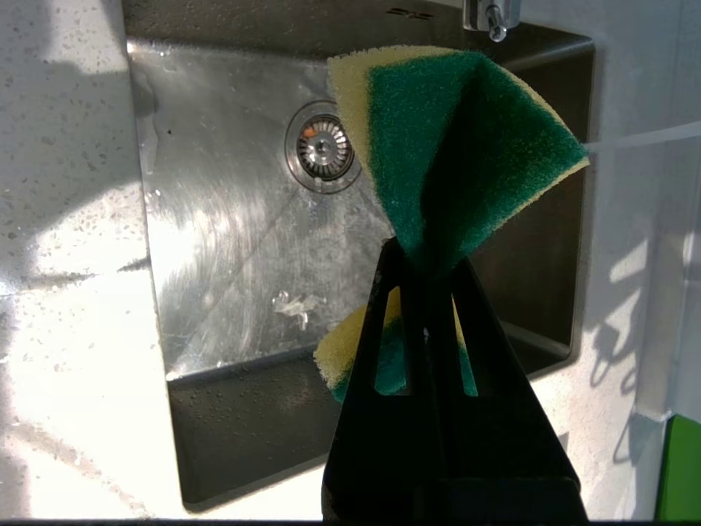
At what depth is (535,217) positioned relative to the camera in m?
0.65

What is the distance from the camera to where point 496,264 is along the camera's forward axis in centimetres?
71.5

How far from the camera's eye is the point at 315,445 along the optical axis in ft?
1.47

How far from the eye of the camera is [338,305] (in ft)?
2.19

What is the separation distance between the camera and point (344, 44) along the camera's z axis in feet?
1.82
